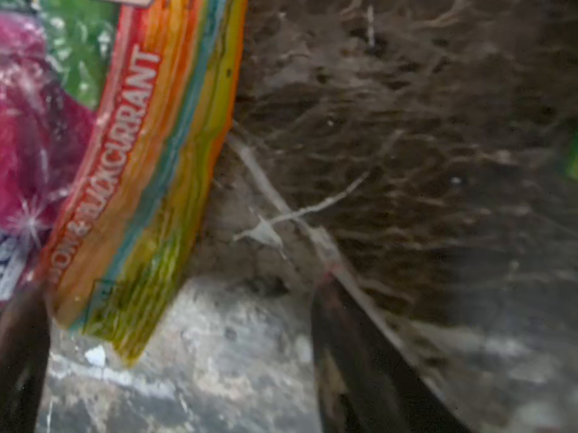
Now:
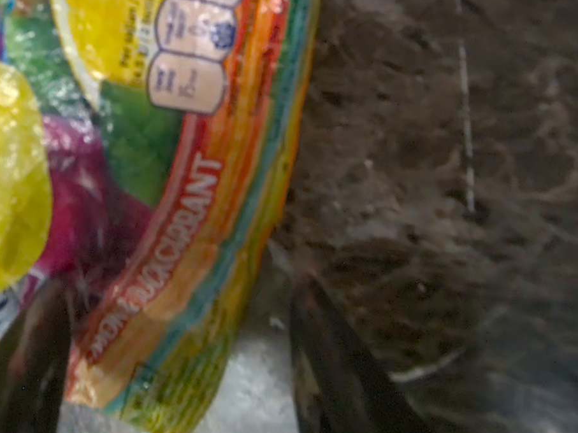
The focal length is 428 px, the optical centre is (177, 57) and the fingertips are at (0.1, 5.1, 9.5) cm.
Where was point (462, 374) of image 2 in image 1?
[366, 196]
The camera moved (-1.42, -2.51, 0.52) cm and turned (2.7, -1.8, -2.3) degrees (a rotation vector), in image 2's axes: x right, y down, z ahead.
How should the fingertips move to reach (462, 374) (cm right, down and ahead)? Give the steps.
Match in image 1: (366, 196)
Lens distortion: small
Corrected for the turn = (366, 196) rotated by (-2.7, 1.8, 2.3) degrees = (379, 229)
Parallax in y = 229 - 374 = -145 px
Pixels from centre = 229 - 57 = 172 px
Depth = (focal length * move down - pixels from centre * move ahead) / parallax = (428 * (-2.51) - 172 * 0.52) / (-145) = (-1074.28 - 89.44) / (-145) = -1163.72 / (-145) = 8.0 cm
Right of the camera ≈ 5.3 cm
Down from the camera ≈ 5.6 cm
Offset = (right, down, depth) - fingertips = (5.3, 5.6, 8.0) - (0.1, 5.1, 9.5) = (5.2, 0.5, -1.5) cm
Between the fingers? no
